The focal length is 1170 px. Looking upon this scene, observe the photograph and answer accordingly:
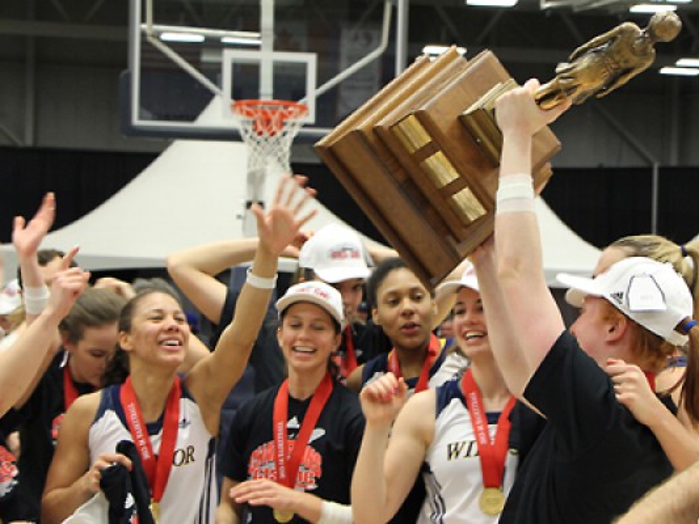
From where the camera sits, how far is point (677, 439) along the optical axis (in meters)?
2.39

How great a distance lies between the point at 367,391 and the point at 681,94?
64.5ft

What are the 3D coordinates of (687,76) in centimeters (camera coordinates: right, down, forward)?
(621, -341, 2147)

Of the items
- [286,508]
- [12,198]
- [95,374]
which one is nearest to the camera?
[286,508]

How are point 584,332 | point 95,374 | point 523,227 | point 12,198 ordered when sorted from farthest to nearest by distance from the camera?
point 12,198
point 95,374
point 584,332
point 523,227

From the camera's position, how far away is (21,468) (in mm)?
4025

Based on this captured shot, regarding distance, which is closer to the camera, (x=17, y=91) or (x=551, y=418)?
(x=551, y=418)

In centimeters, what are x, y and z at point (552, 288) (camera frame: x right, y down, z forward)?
(230, 30, 1325)

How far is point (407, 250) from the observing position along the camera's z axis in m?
2.55

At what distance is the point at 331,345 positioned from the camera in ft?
12.9

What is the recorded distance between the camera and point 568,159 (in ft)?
71.3

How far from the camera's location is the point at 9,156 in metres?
17.7

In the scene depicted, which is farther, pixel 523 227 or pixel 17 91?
pixel 17 91

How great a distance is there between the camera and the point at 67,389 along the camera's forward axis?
4.24 meters

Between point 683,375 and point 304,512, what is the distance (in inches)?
53.0

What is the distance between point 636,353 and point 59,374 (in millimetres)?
2427

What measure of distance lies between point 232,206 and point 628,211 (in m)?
9.55

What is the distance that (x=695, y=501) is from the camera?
154 centimetres

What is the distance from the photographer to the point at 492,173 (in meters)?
2.46

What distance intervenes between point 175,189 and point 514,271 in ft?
32.6

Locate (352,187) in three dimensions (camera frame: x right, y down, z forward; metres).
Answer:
(0.01, -0.16, 2.58)

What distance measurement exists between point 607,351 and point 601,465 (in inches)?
13.5

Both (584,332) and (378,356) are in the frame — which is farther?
(378,356)
